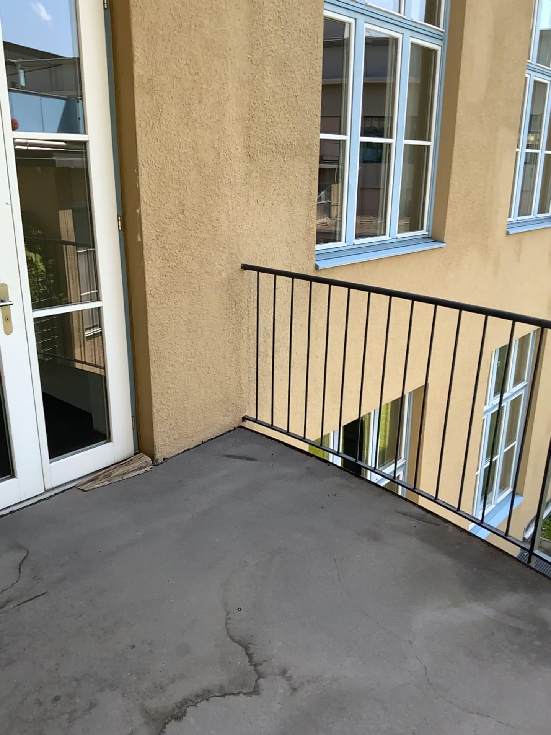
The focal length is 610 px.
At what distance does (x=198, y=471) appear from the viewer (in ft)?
10.8

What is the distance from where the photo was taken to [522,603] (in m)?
2.32

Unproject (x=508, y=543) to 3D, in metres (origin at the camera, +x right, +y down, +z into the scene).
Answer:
(1.02, 0.80, 2.67)

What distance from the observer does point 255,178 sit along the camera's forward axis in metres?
3.49

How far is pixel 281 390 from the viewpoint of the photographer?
4.09 meters

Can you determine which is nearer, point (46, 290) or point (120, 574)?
point (120, 574)

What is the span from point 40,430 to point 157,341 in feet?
2.39

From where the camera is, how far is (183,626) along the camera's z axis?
7.16ft

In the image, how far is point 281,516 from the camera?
2881mm

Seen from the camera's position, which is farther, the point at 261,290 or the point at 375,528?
the point at 261,290

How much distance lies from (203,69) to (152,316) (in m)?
1.26

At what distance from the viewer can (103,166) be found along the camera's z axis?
2920mm

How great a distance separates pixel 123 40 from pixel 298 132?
4.01ft

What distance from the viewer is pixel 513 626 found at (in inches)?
86.7

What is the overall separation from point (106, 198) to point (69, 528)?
5.15 feet

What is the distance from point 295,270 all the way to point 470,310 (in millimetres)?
1501

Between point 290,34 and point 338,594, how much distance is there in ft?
9.73

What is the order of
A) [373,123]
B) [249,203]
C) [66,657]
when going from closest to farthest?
[66,657] → [249,203] → [373,123]

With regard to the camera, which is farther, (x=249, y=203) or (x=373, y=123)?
(x=373, y=123)

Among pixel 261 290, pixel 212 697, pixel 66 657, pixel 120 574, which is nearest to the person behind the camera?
pixel 212 697

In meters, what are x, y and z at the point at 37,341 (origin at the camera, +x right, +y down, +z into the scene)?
(-1.11, -0.08, 2.87)

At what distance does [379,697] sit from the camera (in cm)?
191

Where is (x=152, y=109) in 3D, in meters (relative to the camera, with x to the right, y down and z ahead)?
(-0.58, -1.18, 2.89)
